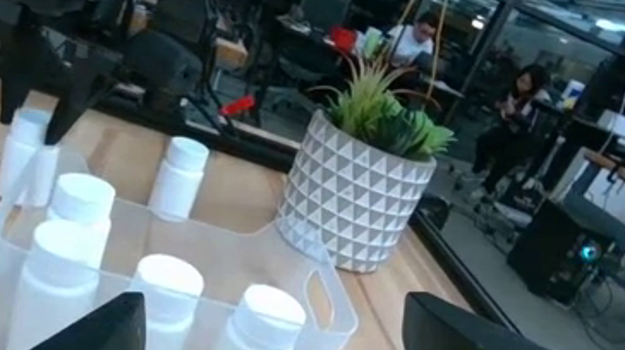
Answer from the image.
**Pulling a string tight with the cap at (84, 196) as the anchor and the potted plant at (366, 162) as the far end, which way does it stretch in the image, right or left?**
Right.

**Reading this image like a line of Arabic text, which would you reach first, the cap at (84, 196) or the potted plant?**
The potted plant.

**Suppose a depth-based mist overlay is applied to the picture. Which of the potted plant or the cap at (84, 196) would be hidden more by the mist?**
The potted plant.

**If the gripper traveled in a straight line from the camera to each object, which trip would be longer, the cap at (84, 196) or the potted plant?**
The potted plant.

